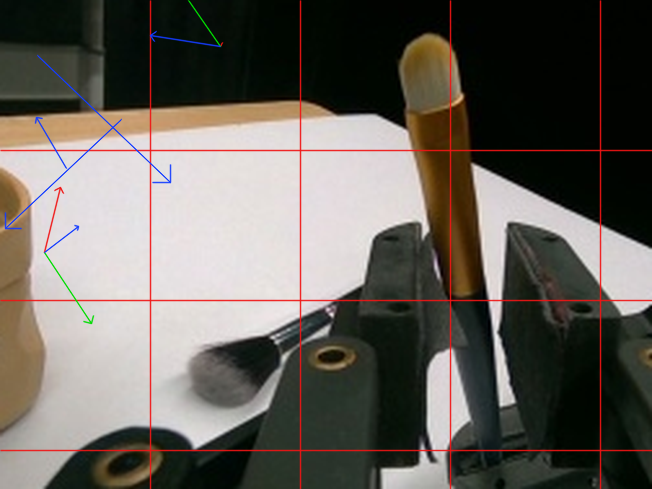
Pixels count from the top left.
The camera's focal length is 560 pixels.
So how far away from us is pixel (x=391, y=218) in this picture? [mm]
413

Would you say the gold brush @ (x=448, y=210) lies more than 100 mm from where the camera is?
no

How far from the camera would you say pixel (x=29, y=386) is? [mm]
204

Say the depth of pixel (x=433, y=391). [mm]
258

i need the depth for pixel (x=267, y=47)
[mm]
1472

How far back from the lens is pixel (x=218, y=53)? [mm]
2247

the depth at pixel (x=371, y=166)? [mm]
496

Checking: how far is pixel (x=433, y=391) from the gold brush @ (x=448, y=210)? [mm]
194

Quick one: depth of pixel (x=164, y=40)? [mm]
2092

